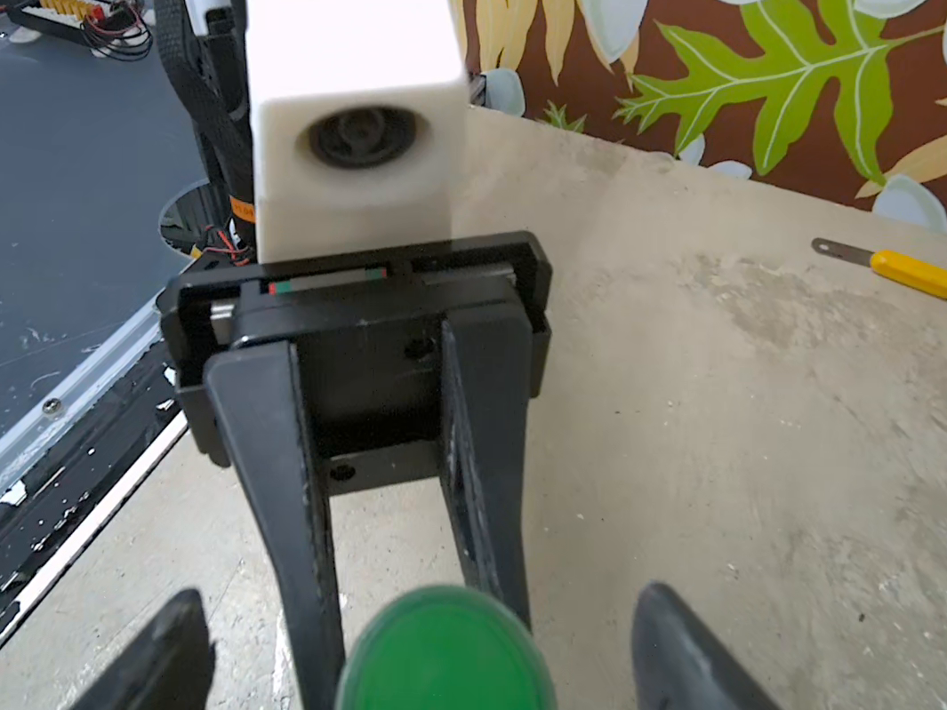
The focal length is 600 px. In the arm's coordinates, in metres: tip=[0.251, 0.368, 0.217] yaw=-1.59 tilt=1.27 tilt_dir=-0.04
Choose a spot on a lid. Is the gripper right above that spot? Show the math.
Lid: pixel (445, 700)
Spot straight below the gripper: (422, 621)
Error right in the image ~ 0.003 m
Error up in the image ~ -0.010 m
Image right, in the arm's axes = (cos(yaw), sin(yaw)) = (cos(-1.59), sin(-1.59)) = (-0.019, -1.000)
Image up, in the arm's axes = (-sin(yaw), cos(yaw)) = (1.000, -0.019)
Move = error right * image right + error up * image up = 0.003 * (-0.019, -1.000) + (-0.010) * (1.000, -0.019) = (-0.010, -0.003) m
Target = tip + move = (0.251, 0.368) + (-0.010, -0.003) = (0.241, 0.365) m
Length of the move = sqrt((-0.010)**2 + (-0.003)**2) = 0.010 m
Lined up (within 0.02 m)? 0.010 < 0.02, so yes
